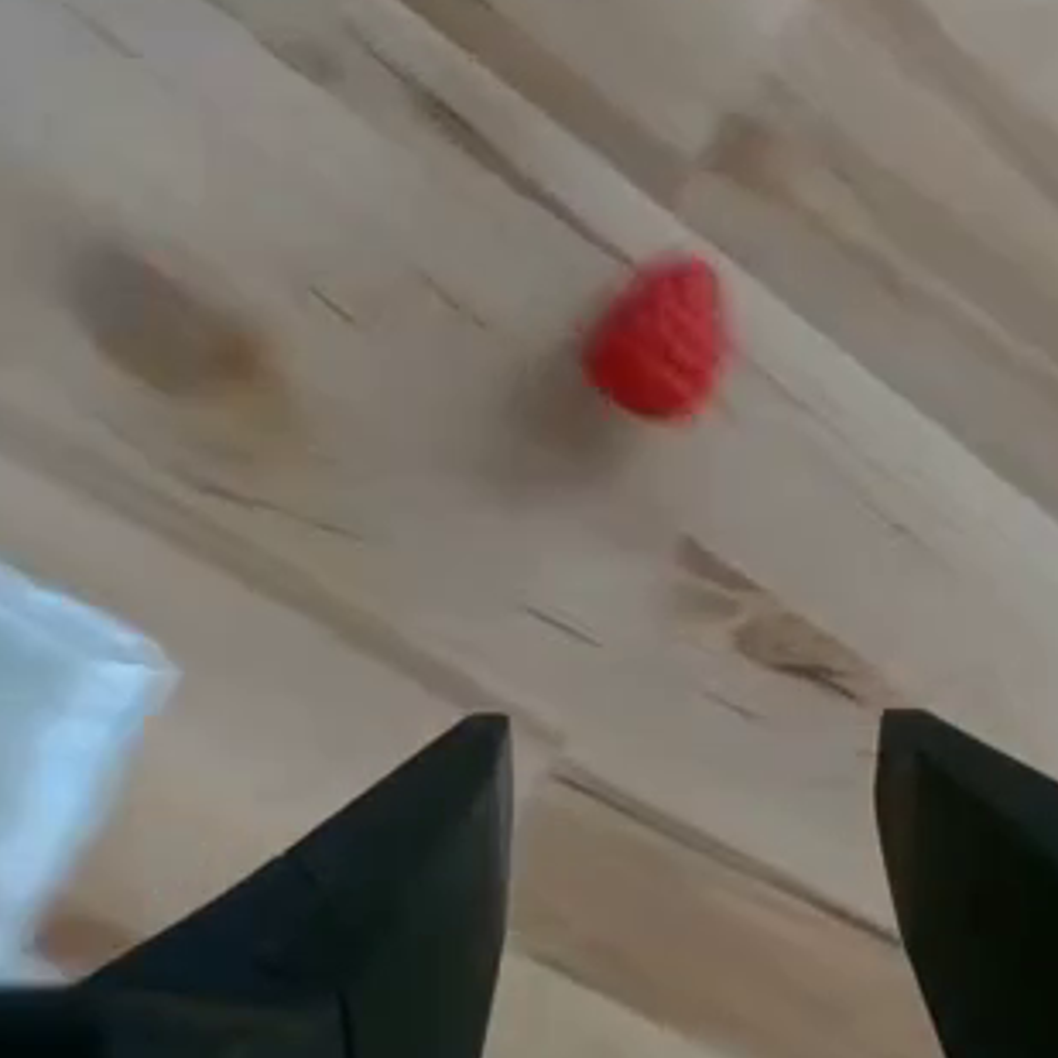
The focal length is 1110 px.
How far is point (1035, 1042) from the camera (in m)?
0.074
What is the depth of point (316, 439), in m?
0.192
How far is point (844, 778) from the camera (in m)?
0.228
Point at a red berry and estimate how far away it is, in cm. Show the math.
Pixel: (655, 357)
Edges: (655, 261), (655, 419)
Span in the image = 419 - 261 = 158 px
Physical span ≈ 2.7 cm
Depth = focal length × physical span / span in the image = 1110 × 2.7 / 158 = 19.0 cm
